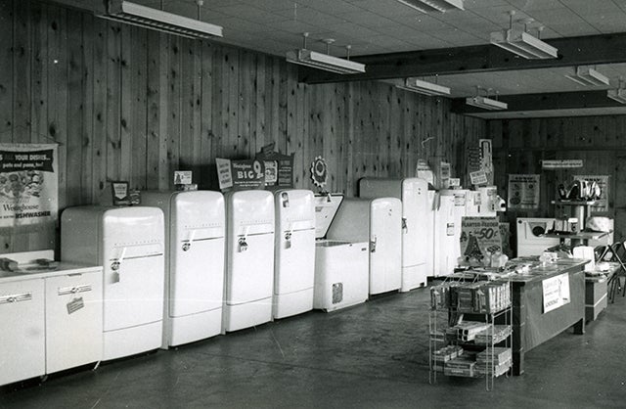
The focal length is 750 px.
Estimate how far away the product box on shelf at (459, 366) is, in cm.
579.7
